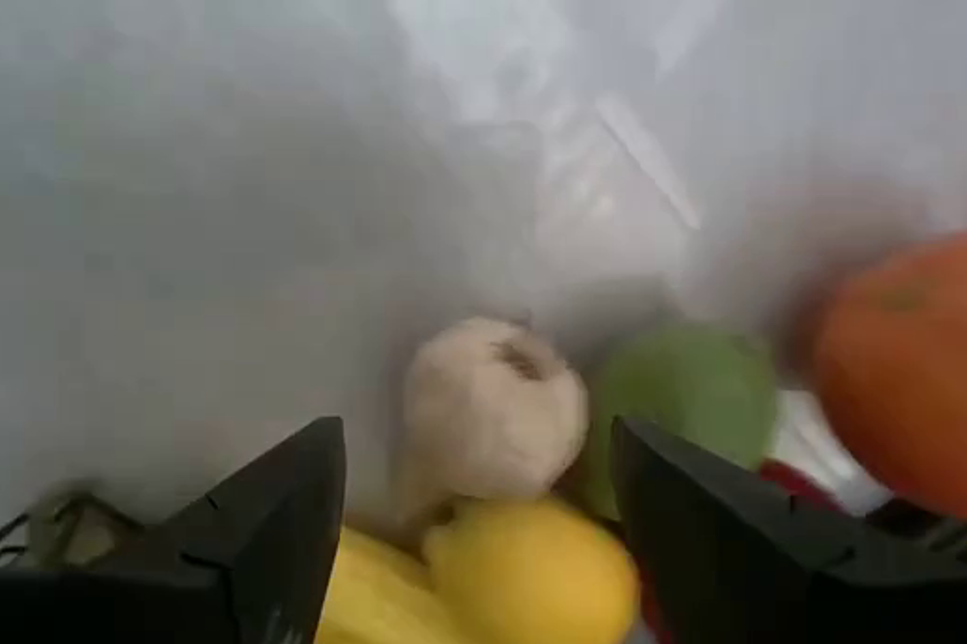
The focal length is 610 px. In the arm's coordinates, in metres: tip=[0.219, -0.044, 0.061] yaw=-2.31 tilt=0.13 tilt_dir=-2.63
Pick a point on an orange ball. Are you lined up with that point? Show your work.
Orange ball: at (917, 372)
Going straight down, the gripper lands at: (442, 344)
Offset right in the image ≈ 0.119 m
Offset up in the image ≈ -0.008 m
Image right, in the arm's axes = (cos(yaw), sin(yaw)) = (cos(-2.31), sin(-2.31)) = (-0.674, -0.739)
Image up, in the arm's axes = (-sin(yaw), cos(yaw)) = (0.739, -0.674)
Move = offset right × image right + offset up × image up = 0.119 × (-0.674, -0.739) + (-0.008) × (0.739, -0.674) = (-0.086, -0.083) m
Goal = tip + move = (0.219, -0.044) + (-0.086, -0.083) = (0.133, -0.127) m
Length of the move = √((-0.086)² + (-0.083)²) = 0.120 m
Lined up (within 0.02 m)? 0.120 ≥ 0.02, so no
